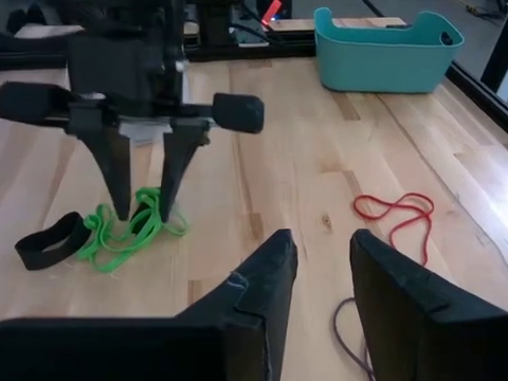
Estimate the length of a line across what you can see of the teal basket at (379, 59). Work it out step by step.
Actual size ≈ 18.6 cm
Opposite edges: (316, 48), (454, 54)
Apparent size = sqrt((454 - 316)^2 + (54 - 48)^2) = 138 px
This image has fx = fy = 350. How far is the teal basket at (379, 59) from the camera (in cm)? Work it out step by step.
Depth = focal length * actual size / apparent size = 350 * 18.6 / 138 = 47.2 cm
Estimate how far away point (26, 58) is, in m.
0.517
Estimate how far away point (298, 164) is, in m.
0.387
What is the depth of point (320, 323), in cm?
25.6
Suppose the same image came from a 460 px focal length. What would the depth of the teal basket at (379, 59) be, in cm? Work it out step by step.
Depth = focal length * actual size / apparent size = 460 * 18.6 / 138 = 62.0 cm
